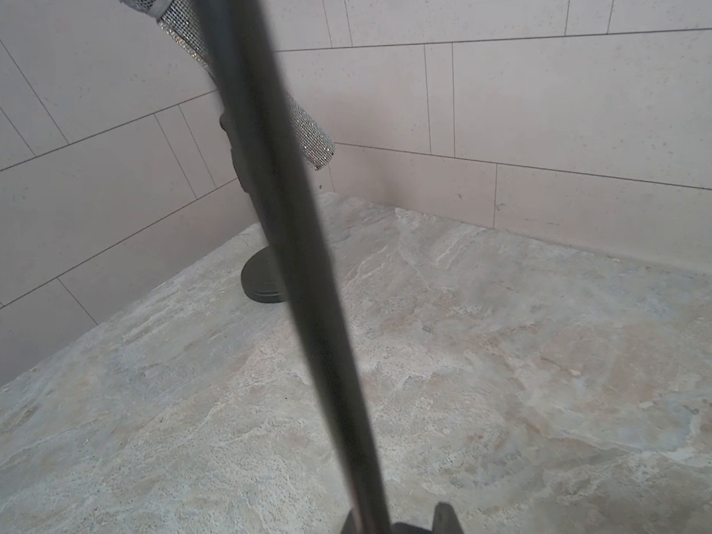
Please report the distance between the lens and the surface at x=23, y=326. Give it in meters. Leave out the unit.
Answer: 0.542
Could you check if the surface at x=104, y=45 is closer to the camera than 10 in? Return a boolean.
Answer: false
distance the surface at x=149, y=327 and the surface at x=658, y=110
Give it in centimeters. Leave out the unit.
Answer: 60.1
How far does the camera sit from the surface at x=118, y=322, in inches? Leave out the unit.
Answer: 20.5
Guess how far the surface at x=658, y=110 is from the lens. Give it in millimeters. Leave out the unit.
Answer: 344
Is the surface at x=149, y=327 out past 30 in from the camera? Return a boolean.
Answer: false
